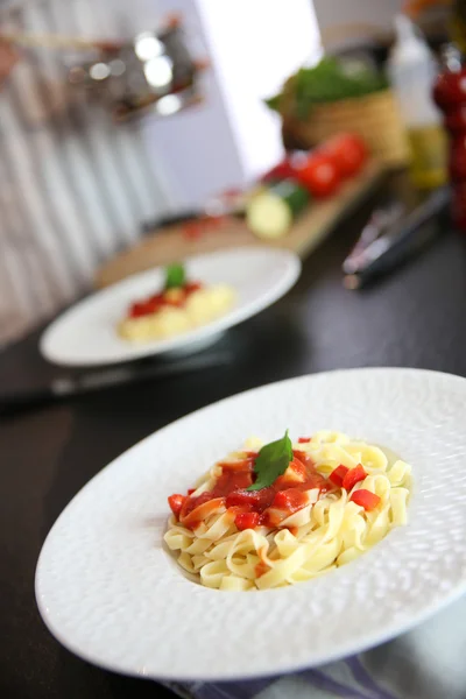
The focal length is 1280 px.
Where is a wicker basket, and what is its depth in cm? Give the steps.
Location: (358, 121)
Edge pixels: (284, 118), (403, 131)
Span in pixels = √((403 − 284)² + (131 − 118)²) = 120 px
Physical span ≈ 19.2 cm
Depth = focal length × physical span ÷ span in pixels = 1280 × 19.2 ÷ 120 = 204.8 cm
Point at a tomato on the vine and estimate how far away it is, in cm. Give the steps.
Location: (318, 175)
Edge pixels: (305, 160), (333, 193)
Span in pixels = √((333 − 305)² + (193 − 160)²) = 43 px
Physical span ≈ 6.4 cm
Depth = focal length × physical span ÷ span in pixels = 1280 × 6.4 ÷ 43 = 190.5 cm
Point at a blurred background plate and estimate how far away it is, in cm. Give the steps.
Location: (112, 304)
Edge pixels: (42, 351), (298, 262)
Span in pixels = √((298 − 42)² + (351 − 262)²) = 271 px
Physical span ≈ 31.9 cm
Depth = focal length × physical span ÷ span in pixels = 1280 × 31.9 ÷ 271 = 150.7 cm
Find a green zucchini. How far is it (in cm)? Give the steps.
Location: (275, 209)
Edge pixels: (251, 230), (302, 186)
Span in pixels = √((302 − 251)² + (230 − 186)²) = 67 px
Physical span ≈ 9.3 cm
Depth = focal length × physical span ÷ span in pixels = 1280 × 9.3 ÷ 67 = 177.7 cm
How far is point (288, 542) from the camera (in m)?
1.03
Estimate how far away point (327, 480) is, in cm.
107.4
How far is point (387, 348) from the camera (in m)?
1.31
